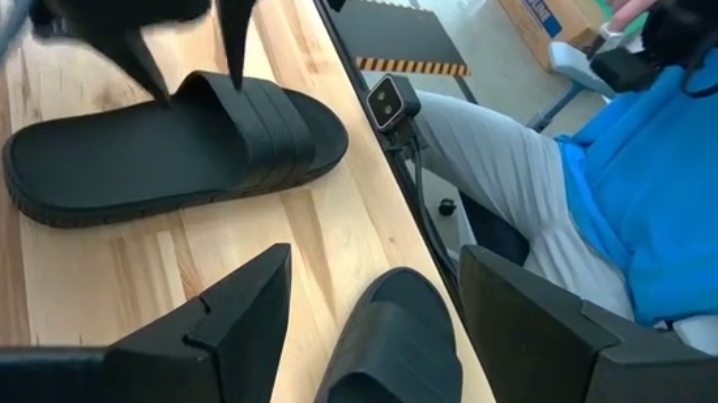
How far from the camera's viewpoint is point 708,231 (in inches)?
22.87

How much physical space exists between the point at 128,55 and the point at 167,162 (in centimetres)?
10.5

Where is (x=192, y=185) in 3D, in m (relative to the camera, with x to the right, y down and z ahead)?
(-0.121, -0.011, 0.303)

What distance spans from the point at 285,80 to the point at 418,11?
2301 millimetres

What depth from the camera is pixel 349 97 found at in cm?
47.1

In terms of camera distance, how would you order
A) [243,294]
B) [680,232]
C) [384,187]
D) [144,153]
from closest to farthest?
[243,294] < [144,153] < [384,187] < [680,232]

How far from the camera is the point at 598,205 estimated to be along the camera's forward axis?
28.00 inches

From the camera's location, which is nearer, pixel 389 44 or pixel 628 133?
pixel 628 133

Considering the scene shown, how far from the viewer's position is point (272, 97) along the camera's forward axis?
1.100 ft

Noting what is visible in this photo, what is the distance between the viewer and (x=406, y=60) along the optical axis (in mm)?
2137

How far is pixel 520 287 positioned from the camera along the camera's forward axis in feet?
0.269

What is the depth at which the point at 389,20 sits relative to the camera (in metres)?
2.246

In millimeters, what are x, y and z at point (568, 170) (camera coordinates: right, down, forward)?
(364, -55, 745)

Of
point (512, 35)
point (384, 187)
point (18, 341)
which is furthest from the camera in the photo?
point (512, 35)

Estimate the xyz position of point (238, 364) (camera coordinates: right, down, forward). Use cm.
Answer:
(-1.9, 2.5, 6.6)

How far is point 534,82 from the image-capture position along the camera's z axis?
2770mm

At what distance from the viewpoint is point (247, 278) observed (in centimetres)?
8.2

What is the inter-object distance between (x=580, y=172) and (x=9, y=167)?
0.768m

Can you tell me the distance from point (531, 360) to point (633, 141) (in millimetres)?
699

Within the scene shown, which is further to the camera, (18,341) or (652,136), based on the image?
(652,136)

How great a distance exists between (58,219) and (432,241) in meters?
0.311

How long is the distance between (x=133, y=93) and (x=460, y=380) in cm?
34.9

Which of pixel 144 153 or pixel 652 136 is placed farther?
pixel 652 136
